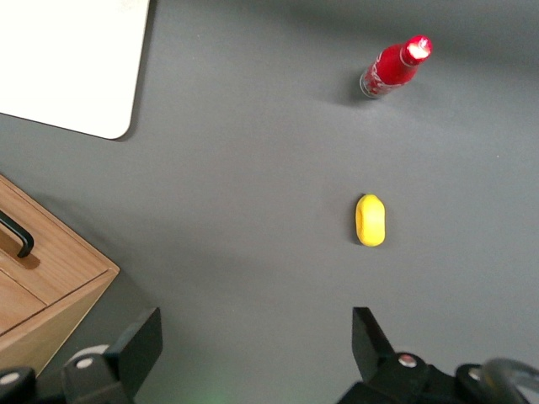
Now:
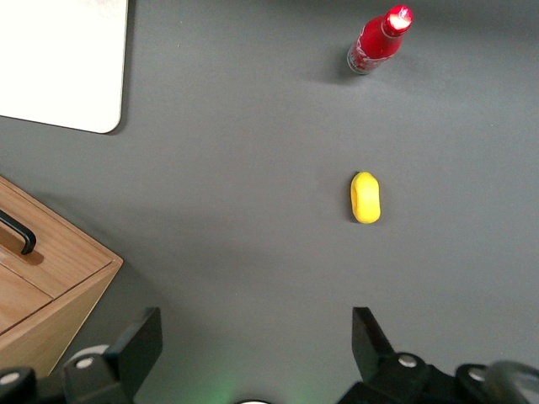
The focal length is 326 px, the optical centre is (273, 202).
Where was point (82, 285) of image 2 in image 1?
[78, 293]
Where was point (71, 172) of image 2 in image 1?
[74, 175]
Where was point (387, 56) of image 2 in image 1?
[402, 83]
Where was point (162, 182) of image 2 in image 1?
[167, 192]
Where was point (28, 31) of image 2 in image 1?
[45, 34]
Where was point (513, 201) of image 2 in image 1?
[515, 232]
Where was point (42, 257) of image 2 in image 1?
[38, 261]
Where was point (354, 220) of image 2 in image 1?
[358, 242]
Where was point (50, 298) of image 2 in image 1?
[44, 305]
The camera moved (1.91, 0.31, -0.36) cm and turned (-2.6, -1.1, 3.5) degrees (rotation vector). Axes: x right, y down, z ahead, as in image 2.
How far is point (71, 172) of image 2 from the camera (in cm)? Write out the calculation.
Same point in image 1: (74, 175)
Lens distortion: small
Corrected for the turn = (74, 175) rotated by (2.6, 1.1, -3.5) degrees = (80, 172)
Parallax in x = 80 − 71 = 9 px, too small to triangulate
Depth ≈ 57.2 cm
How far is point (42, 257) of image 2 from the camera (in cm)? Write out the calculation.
Same point in image 1: (38, 261)
Lens distortion: small
Corrected for the turn = (38, 261) rotated by (2.6, 1.1, -3.5) degrees = (53, 259)
Parallax in x = 53 − 42 = 11 px
Pixels from centre = 53 − 273 = -220 px
Depth = (focal length × move right − pixels from centre × move ahead) ÷ parallax = (326 × 1.91 − (-220) × (-0.36)) ÷ 11 = (622.66 − 79.2) ÷ 11 = 543.46 ÷ 11 = 49.4 cm
